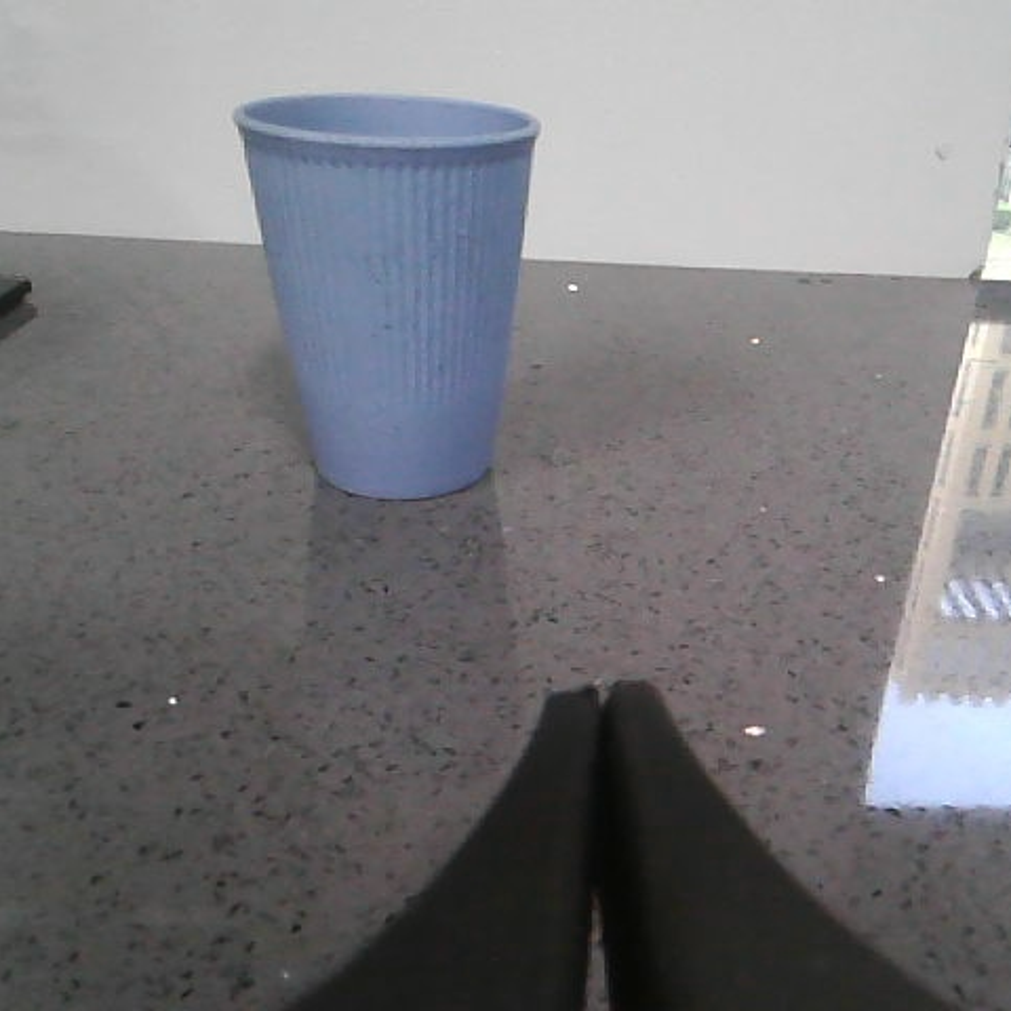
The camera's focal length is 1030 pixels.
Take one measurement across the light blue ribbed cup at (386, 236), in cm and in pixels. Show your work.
True size ≈ 12.6 cm
Endpoints: (386, 95), (386, 498)
Apparent size = 498 − 95 = 403 px
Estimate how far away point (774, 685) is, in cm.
24.4
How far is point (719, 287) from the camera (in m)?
0.531
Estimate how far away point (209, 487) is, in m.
0.313
